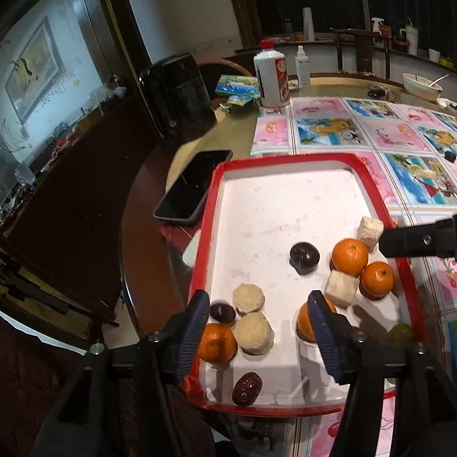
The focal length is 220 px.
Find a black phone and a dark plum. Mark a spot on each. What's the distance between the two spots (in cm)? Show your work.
Black phone: at (192, 186), depth: about 31.9 cm
Dark plum: at (303, 257), depth: about 19.9 cm
Difference across the image: about 17.4 cm
Depth difference = 31.9 - 19.9 = 12.0 cm
Straight-line distance = sqrt(difference across the image^2 + depth difference^2) = sqrt(17.4^2 + 12.0^2) = 21.1 cm
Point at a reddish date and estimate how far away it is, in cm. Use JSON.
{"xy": [247, 388], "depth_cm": 14.2}
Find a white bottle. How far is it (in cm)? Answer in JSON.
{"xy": [271, 79], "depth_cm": 41.4}
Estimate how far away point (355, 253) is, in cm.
18.3
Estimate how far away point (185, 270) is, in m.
0.254
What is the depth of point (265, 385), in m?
0.156
